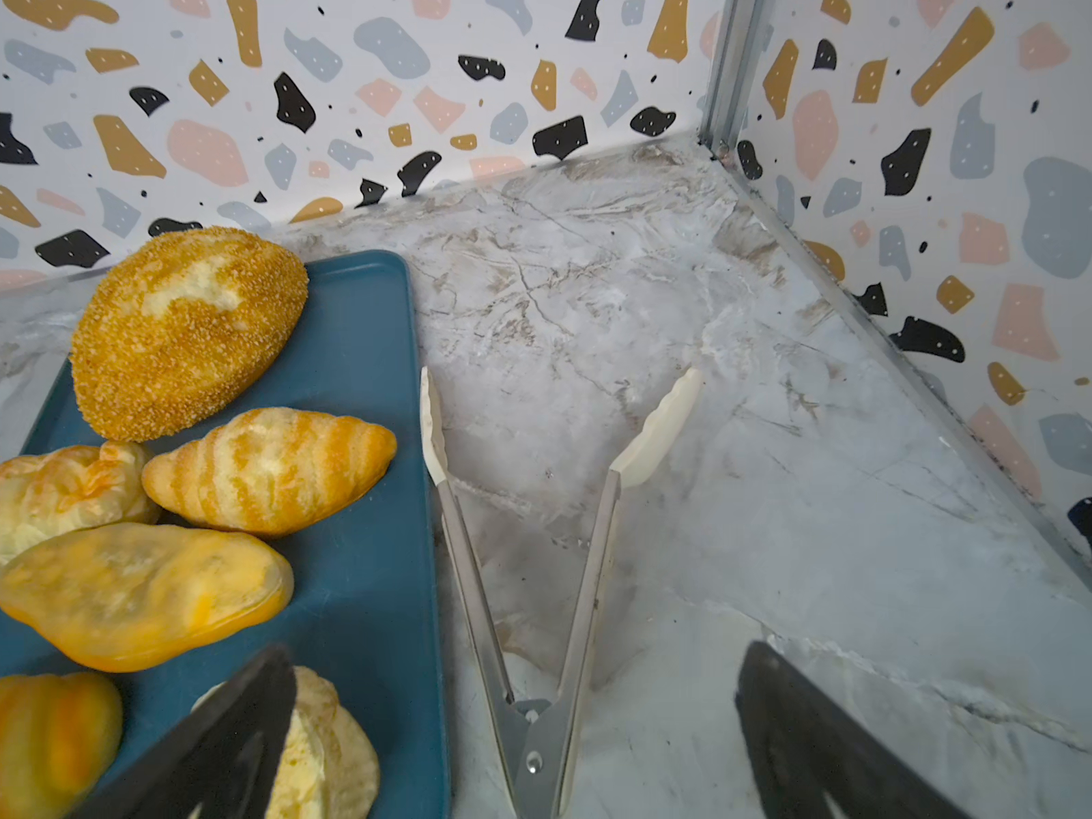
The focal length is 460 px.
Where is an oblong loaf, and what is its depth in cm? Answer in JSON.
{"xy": [278, 467], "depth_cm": 24.0}
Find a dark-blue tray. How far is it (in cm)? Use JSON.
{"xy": [355, 626], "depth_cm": 23.4}
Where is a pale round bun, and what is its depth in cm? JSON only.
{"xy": [192, 314], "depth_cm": 27.1}
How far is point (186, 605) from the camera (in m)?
0.211
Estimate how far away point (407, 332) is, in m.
0.344
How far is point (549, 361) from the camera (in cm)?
32.2
